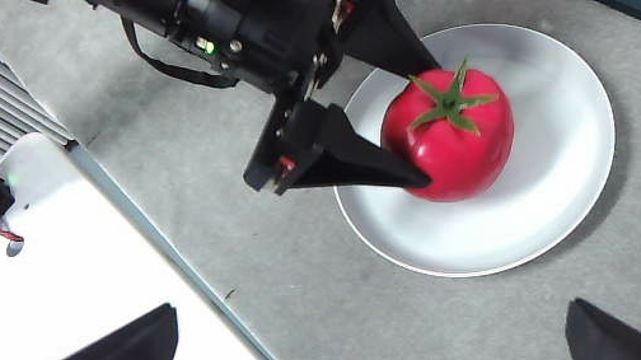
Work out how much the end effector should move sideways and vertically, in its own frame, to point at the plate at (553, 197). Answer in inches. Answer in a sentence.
It's 4.4 inches to the right and 2.6 inches down.
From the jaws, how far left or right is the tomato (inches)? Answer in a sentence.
It comes to 1.7 inches to the right.
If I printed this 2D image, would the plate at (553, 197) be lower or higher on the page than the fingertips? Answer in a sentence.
In the 2D image, the plate at (553, 197) appears higher than the fingertips.
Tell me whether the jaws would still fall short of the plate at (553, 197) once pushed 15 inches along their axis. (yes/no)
no
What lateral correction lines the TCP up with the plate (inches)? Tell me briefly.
Roughly 4.4 inches to the right.
